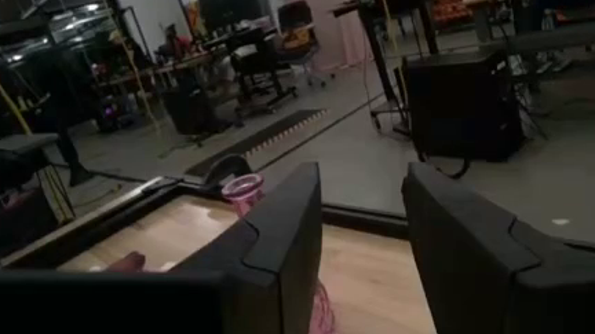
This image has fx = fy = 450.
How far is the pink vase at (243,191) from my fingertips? I estimate 24.8 centimetres.
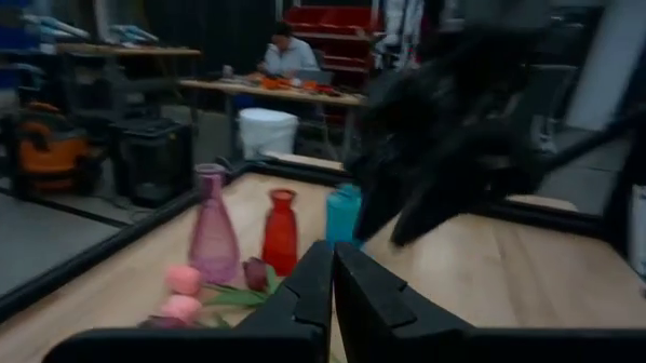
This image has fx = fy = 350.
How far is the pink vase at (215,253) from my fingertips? I estimate 35.3 centimetres.
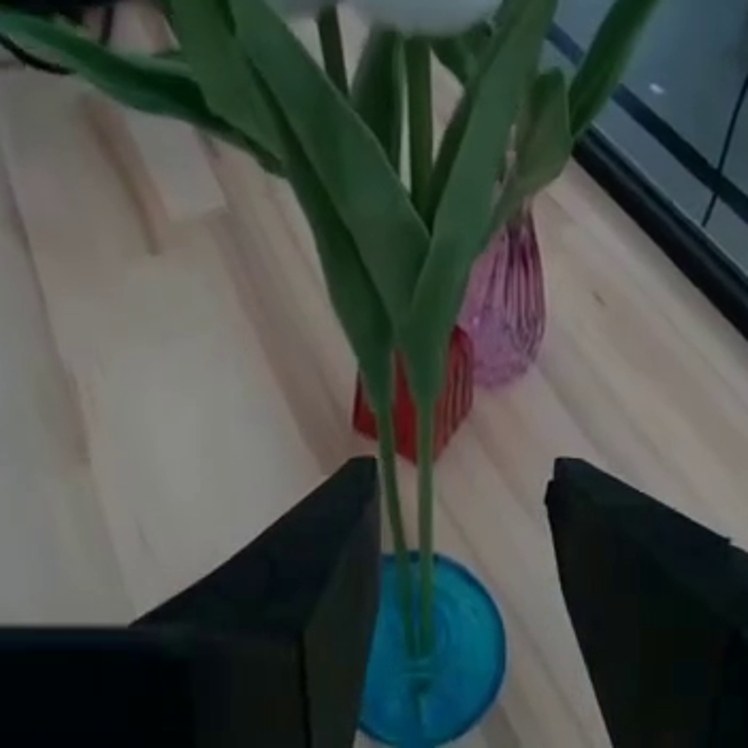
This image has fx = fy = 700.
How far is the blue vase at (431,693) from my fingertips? I estimate 20.0 centimetres.
